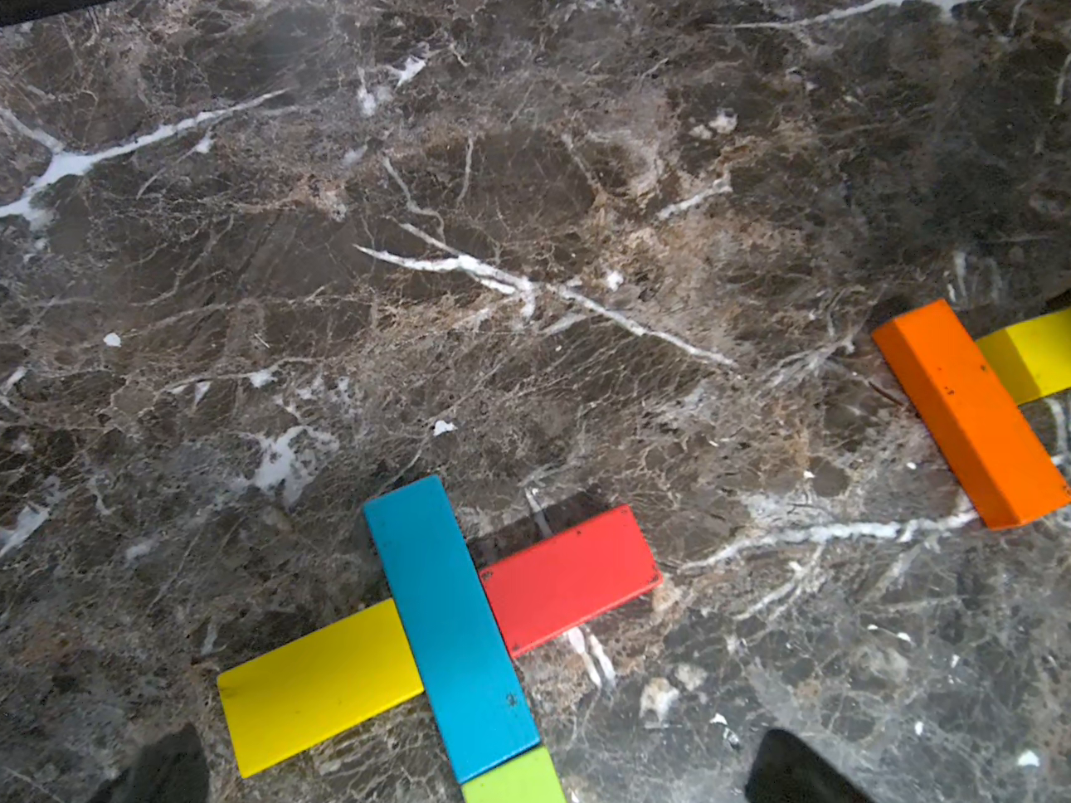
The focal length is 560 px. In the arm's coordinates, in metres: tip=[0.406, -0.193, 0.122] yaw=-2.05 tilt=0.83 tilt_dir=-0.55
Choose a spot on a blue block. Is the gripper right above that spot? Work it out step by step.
Blue block: pixel (450, 625)
Going straight down, the gripper lands at: (445, 712)
Gap right in the picture: about 0.002 m
Gap up in the picture: about 0.025 m
Picture right, in the arm's axes = (cos(yaw), sin(yaw)) = (cos(-2.05), sin(-2.05)) = (-0.461, -0.887)
Picture up, in the arm's axes = (-sin(yaw), cos(yaw)) = (0.887, -0.461)
Move = gap right * picture right + gap up * picture up = 0.002 * (-0.461, -0.887) + 0.025 * (0.887, -0.461) = (0.021, -0.013) m
Goal = tip + move = (0.406, -0.193) + (0.021, -0.013) = (0.427, -0.206) m
Length of the move = sqrt(0.021^2 + (-0.013)^2) = 0.025 m
Lined up (within 0.02 m)? 0.025 >= 0.02, so no
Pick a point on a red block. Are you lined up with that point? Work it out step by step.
Red block: pixel (588, 570)
Going straight down, the gripper lands at: (445, 712)
Gap right in the picture: about 0.049 m
Gap up in the picture: about 0.042 m
Picture right, in the arm's axes = (cos(yaw), sin(yaw)) = (cos(-2.05), sin(-2.05)) = (-0.461, -0.887)
Picture up, in the arm's axes = (-sin(yaw), cos(yaw)) = (0.887, -0.461)
Move = gap right * picture right + gap up * picture up = 0.049 * (-0.461, -0.887) + 0.042 * (0.887, -0.461) = (0.015, -0.063) m
Goal = tip + move = (0.406, -0.193) + (0.015, -0.063) = (0.421, -0.256) m
Length of the move = sqrt(0.015^2 + (-0.063)^2) = 0.065 m
Lined up (within 0.02 m)? 0.065 >= 0.02, so no
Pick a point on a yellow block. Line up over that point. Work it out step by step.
Yellow block: pixel (328, 680)
Going straight down, the gripper lands at: (445, 712)
Gap right in the picture: about -0.037 m
Gap up in the picture: about 0.009 m
Picture right, in the arm's axes = (cos(yaw), sin(yaw)) = (cos(-2.05), sin(-2.05)) = (-0.461, -0.887)
Picture up, in the arm's axes = (-sin(yaw), cos(yaw)) = (0.887, -0.461)
Move = gap right * picture right + gap up * picture up = -0.037 * (-0.461, -0.887) + 0.009 * (0.887, -0.461) = (0.025, 0.029) m
Goal = tip + move = (0.406, -0.193) + (0.025, 0.029) = (0.431, -0.164) m
Length of the move = sqrt(0.025^2 + 0.029^2) = 0.038 m
Lined up before moving (within 0.02 m)? 0.038 >= 0.02, so no
